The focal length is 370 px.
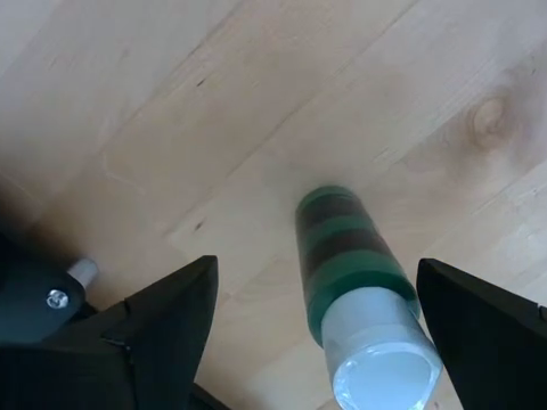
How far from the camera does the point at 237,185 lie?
171mm

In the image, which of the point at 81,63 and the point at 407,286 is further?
the point at 81,63

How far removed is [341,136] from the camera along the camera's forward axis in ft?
0.536

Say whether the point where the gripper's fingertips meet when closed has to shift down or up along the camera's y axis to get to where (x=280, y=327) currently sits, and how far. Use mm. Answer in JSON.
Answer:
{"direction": "down", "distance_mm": 47}

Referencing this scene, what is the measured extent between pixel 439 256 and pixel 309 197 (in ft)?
0.250

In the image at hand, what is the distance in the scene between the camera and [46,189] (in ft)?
0.562

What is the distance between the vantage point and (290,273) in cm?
18.8

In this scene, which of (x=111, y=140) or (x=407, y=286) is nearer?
(x=407, y=286)

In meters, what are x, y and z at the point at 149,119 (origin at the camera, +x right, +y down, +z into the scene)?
(-0.053, -0.037, 0.160)

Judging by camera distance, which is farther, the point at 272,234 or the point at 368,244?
the point at 272,234

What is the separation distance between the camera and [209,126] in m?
0.162

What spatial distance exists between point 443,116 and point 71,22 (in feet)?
0.522

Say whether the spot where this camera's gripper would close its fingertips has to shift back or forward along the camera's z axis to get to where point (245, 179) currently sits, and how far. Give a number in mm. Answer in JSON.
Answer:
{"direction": "forward", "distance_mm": 61}

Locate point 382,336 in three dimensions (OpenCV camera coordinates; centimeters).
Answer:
(2.6, 3.1, 8.6)

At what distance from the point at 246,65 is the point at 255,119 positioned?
22mm

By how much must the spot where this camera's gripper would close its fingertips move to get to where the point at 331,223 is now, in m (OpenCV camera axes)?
(0.008, -0.013, 0.025)

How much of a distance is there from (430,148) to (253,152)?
0.080m

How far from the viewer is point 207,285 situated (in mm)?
95

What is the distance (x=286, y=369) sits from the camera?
0.692 ft

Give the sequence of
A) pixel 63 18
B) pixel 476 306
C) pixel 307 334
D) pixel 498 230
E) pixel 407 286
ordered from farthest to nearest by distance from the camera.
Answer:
pixel 307 334 > pixel 498 230 > pixel 63 18 > pixel 407 286 > pixel 476 306

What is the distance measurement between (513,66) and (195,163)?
14.3cm

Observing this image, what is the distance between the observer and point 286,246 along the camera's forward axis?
0.183 metres

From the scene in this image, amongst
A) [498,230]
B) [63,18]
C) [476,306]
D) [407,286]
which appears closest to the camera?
[476,306]

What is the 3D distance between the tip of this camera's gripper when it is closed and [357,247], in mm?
16

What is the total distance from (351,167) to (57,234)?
14.4cm

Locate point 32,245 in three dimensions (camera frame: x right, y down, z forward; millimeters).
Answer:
(-118, 20, 181)

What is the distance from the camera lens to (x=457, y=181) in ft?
0.561
